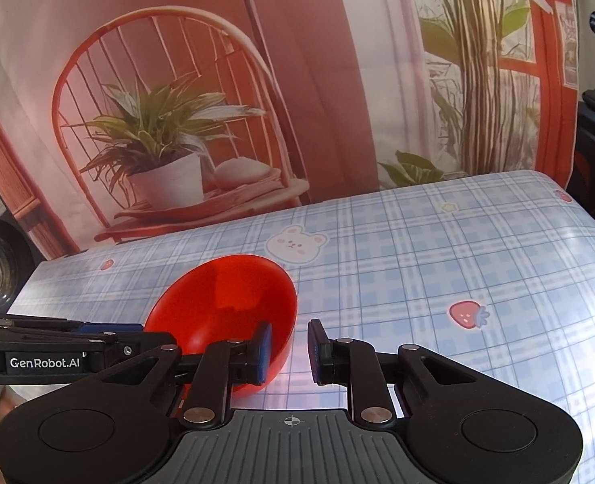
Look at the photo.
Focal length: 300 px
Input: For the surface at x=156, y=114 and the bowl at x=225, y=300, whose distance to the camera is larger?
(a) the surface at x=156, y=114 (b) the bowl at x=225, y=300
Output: a
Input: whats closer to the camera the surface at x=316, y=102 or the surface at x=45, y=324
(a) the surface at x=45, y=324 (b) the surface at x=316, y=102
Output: a
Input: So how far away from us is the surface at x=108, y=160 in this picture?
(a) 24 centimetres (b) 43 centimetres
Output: b
